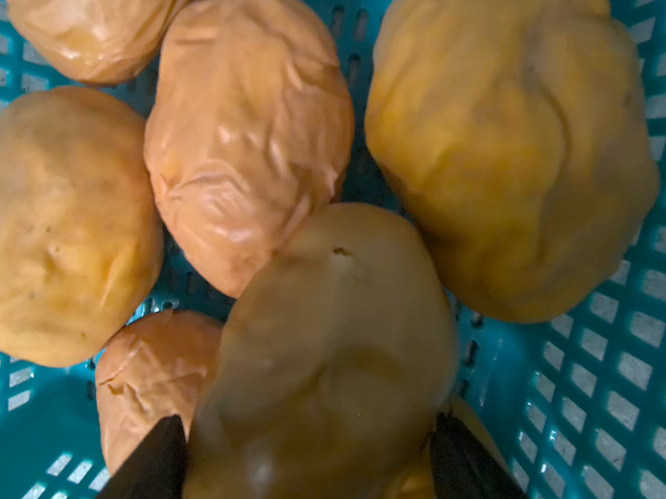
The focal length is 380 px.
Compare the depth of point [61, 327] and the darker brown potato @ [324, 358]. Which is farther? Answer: Point [61, 327]
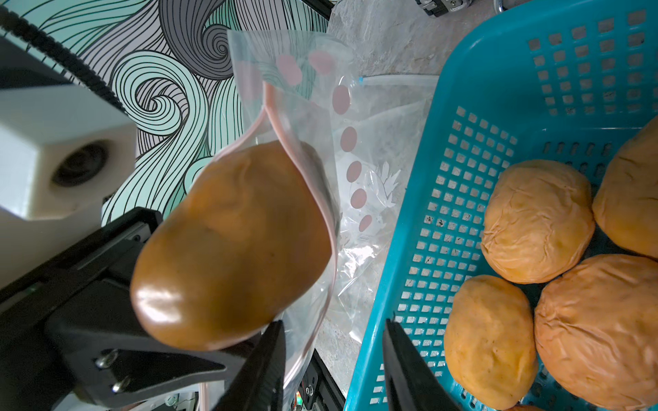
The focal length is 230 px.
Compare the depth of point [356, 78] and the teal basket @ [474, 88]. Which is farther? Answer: Point [356, 78]
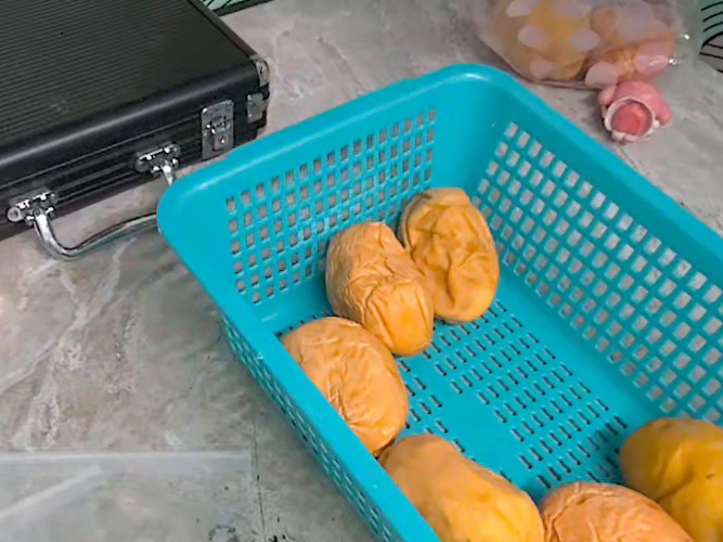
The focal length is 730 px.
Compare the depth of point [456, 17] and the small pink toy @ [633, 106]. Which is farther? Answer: Point [456, 17]
